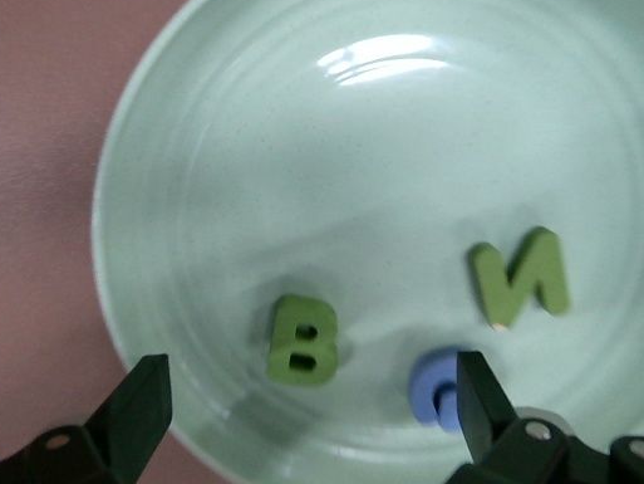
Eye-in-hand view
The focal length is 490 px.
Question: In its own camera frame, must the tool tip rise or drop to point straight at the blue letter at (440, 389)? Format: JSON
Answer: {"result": "down"}

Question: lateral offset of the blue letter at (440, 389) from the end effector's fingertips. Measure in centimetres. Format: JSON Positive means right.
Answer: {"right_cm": 4.5}

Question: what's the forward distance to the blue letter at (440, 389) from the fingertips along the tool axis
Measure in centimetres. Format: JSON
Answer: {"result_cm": 1.1}

